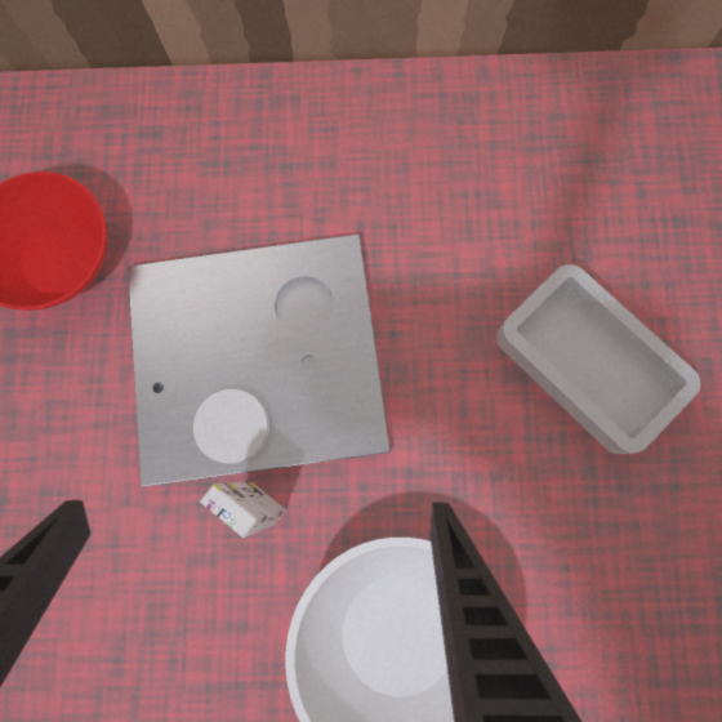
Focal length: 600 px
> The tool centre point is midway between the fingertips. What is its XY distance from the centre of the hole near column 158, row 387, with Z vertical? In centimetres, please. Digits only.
13
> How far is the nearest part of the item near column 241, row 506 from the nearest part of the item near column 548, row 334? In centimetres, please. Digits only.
17
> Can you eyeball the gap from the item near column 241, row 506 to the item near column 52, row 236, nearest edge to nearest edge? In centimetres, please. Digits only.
16
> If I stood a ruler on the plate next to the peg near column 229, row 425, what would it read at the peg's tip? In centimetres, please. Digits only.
1
